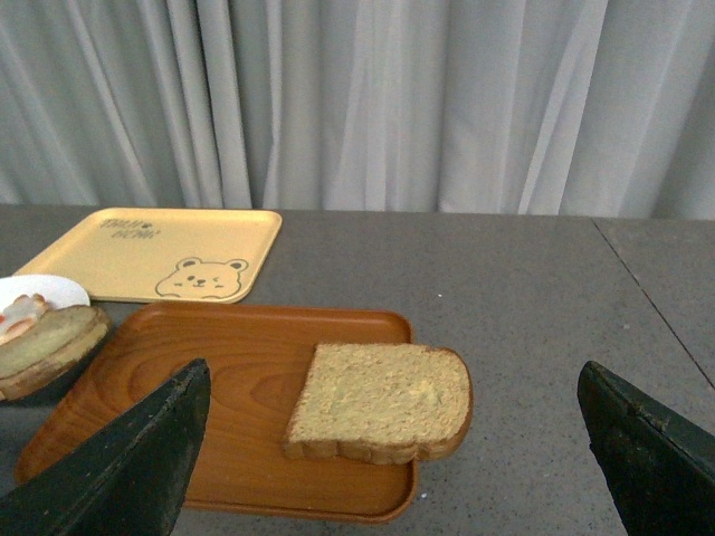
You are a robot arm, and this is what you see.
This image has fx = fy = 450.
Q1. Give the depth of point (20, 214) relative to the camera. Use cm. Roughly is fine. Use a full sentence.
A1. The z-distance from the camera to point (20, 214) is 73 cm.

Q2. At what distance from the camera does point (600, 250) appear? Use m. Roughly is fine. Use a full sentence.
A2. From where the picture was taken, point (600, 250) is about 0.61 m away.

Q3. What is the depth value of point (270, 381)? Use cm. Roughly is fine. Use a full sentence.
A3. The depth of point (270, 381) is 41 cm.

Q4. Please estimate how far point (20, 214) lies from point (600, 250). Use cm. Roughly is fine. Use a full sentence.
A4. The 3D distance between point (20, 214) and point (600, 250) comes to 90 cm.

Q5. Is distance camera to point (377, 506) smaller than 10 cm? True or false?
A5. false

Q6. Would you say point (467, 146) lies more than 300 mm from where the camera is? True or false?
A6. true

